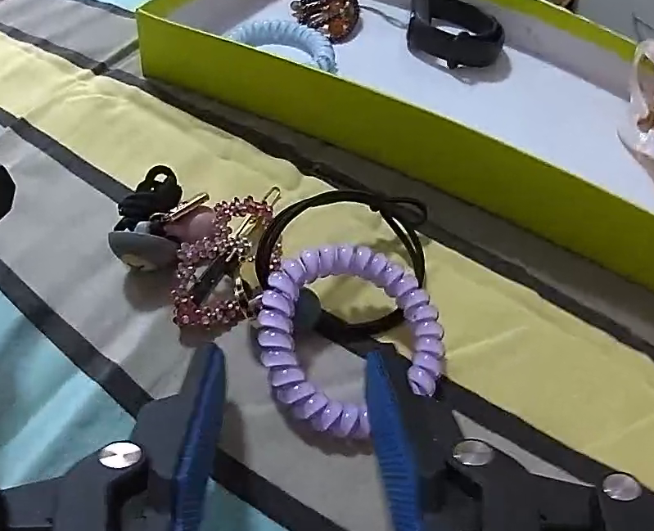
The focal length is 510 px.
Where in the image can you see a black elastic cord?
[352, 207]

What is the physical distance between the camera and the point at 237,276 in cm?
14.6

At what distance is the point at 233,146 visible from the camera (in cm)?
18.6

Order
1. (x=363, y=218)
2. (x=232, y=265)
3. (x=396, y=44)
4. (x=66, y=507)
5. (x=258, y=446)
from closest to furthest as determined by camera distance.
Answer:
1. (x=66, y=507)
2. (x=258, y=446)
3. (x=232, y=265)
4. (x=363, y=218)
5. (x=396, y=44)

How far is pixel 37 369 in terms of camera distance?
0.125 meters

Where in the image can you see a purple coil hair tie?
(343,329)

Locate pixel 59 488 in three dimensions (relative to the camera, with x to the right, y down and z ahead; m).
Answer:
(-0.041, 0.036, 0.066)

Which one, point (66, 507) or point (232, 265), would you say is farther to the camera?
point (232, 265)

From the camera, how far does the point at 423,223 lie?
0.172 meters

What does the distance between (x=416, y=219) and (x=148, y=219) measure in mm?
89

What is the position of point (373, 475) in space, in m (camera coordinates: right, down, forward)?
(0.012, 0.054, 0.121)

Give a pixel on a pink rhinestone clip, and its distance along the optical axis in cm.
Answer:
(212, 264), 14.1 cm

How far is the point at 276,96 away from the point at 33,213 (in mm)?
101

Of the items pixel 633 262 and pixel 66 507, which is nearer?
pixel 66 507

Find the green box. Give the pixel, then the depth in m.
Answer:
[376,125], 0.171 m

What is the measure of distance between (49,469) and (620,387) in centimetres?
17.0

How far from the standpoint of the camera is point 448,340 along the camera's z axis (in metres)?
0.146

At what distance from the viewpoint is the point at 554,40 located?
246 millimetres

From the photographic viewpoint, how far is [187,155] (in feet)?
0.593

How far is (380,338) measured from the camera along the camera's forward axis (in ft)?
0.476

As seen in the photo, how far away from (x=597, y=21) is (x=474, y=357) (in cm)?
100.8
